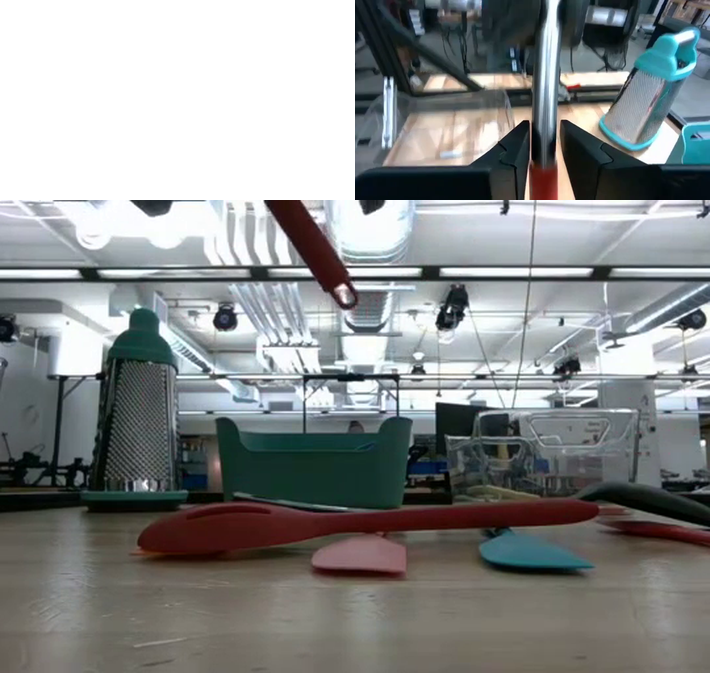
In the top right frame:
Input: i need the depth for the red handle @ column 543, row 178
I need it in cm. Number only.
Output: 9.7
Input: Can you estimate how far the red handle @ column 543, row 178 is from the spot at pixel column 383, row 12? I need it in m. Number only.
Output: 0.434
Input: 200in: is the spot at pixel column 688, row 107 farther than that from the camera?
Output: no
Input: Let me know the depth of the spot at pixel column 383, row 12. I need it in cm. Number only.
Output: 34.3
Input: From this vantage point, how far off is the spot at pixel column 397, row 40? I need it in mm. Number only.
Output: 375
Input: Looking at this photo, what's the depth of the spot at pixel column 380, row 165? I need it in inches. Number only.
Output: 14.1
